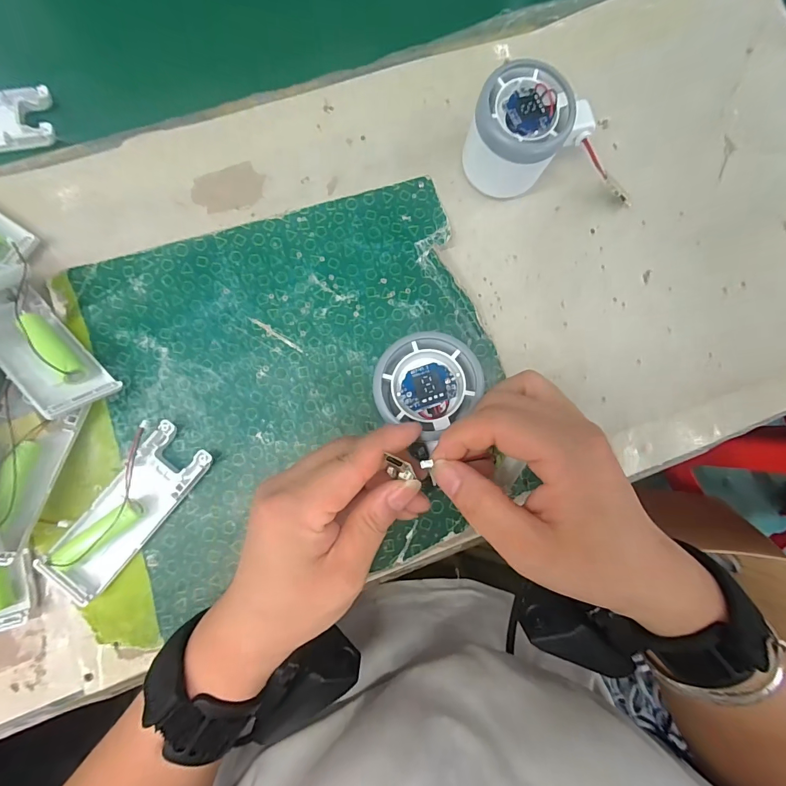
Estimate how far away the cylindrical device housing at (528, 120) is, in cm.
25.5
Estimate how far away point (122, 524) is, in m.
0.22
